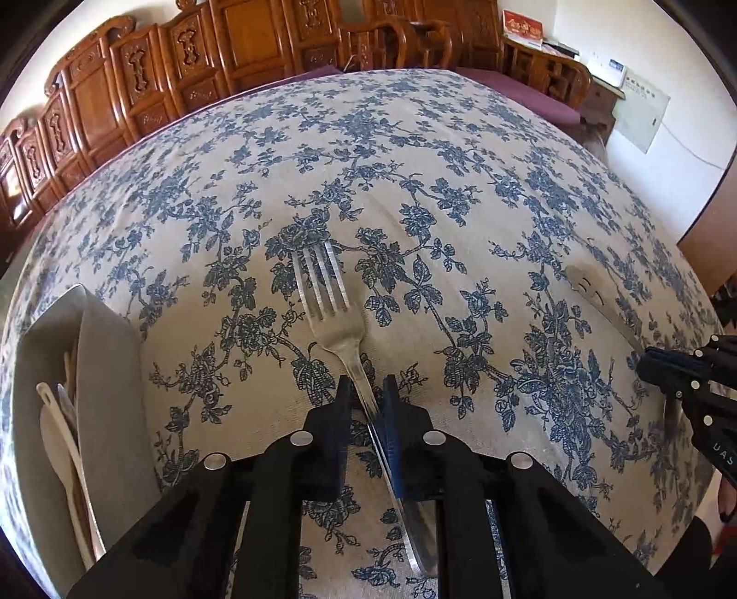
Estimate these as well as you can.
Q: Out of pixel column 243, row 286 and pixel column 370, row 392, which one is the farther away?
A: Pixel column 243, row 286
Q: What's the range from the camera to pixel column 403, row 331?
A: 0.144 m
Q: Compare the depth of pixel column 506, row 146 and pixel column 593, row 402; which is closer to the camera?
A: Pixel column 593, row 402
Q: Tell me how far into the scene pixel column 482, row 237 sits, measured from the camera.
A: 0.176 m
Q: Are the camera and pixel column 198, row 156 separated by more than 0.5 m?
A: No
Q: Next, the distance between pixel column 593, row 402 and pixel column 243, row 286.
A: 0.221 m
Q: Measure pixel column 482, row 237 to pixel column 198, row 156, straight line.
A: 0.328 m
